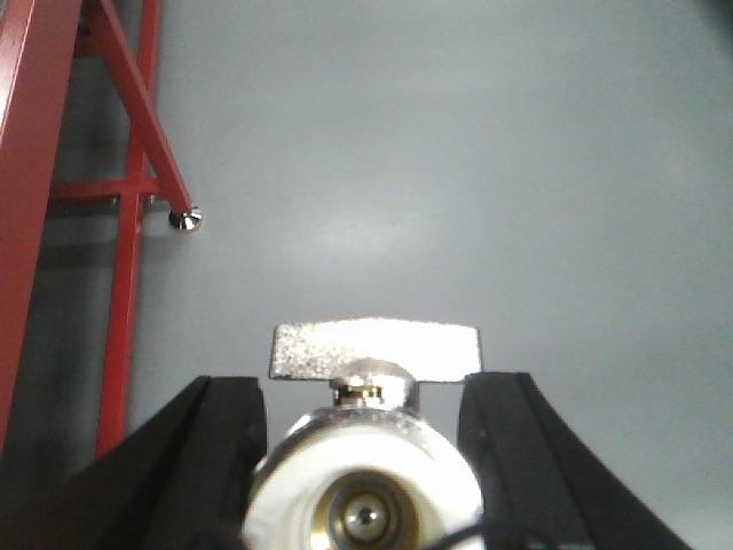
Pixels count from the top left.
Q: distance from the spot at pixel (111, 369) to the spot at pixel (97, 351)? In centimeters, please. Format: JSON
A: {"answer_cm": 12}
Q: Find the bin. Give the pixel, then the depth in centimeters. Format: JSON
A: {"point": null, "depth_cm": null}
Q: Which one is closer to the lens, the flat metal handle or the spot at pixel (410, 217), in this image? Format: JSON
A: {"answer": "flat metal handle"}
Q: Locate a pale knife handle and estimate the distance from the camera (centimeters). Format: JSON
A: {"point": null, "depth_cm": null}
